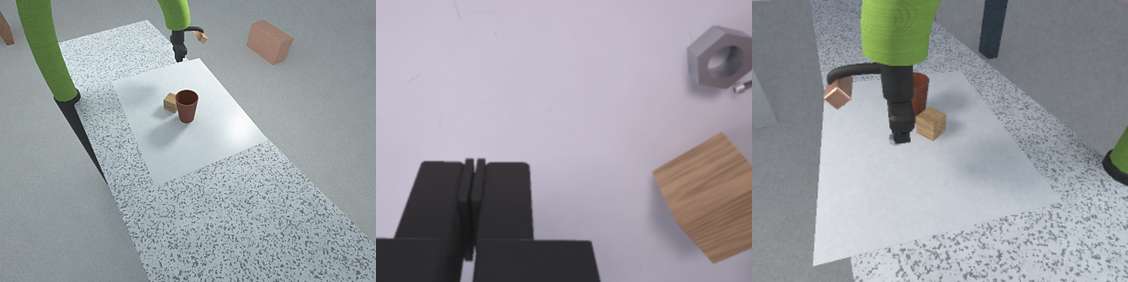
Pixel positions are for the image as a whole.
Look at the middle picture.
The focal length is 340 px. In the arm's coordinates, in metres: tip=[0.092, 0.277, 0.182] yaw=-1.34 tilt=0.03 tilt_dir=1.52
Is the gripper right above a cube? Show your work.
Cube: pixel (721, 200)
Where the gripper would land: (499, 64)
Offset right in the picture ≈ 0.115 m
Offset up in the picture ≈ -0.052 m
Picture right, in the arm's axes = (cos(yaw), sin(yaw)) = (cos(-1.34), sin(-1.34)) = (0.229, -0.973)
Picture up, in the arm's axes = (-sin(yaw), cos(yaw)) = (0.973, 0.229)
Move = offset right · picture right + offset up · picture up = 0.115 · (0.229, -0.973) + (-0.052) · (0.973, 0.229) = (-0.024, -0.124) m
Goal = tip + move = (0.092, 0.277) + (-0.024, -0.124) = (0.068, 0.153) m
Distance to move = √((-0.024)² + (-0.124)²) = 0.126 m
Lined up (within 0.02 m)? 0.126 ≥ 0.02, so no
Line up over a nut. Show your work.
Nut: pixel (730, 66)
Where the gripper would land: (499, 64)
Offset right in the picture ≈ 0.117 m
Offset up in the picture ≈ 0.004 m
Picture right, in the arm's axes = (cos(yaw), sin(yaw)) = (cos(-1.34), sin(-1.34)) = (0.229, -0.973)
Picture up, in the arm's axes = (-sin(yaw), cos(yaw)) = (0.973, 0.229)
Move = offset right · picture right + offset up · picture up = 0.117 · (0.229, -0.973) + 0.004 · (0.973, 0.229) = (0.031, -0.113) m
Goal = tip + move = (0.092, 0.277) + (0.031, -0.113) = (0.123, 0.164) m
Distance to move = √(0.031² + (-0.113)²) = 0.117 m
Lined up before the move (within 0.02 m)? 0.117 ≥ 0.02, so no
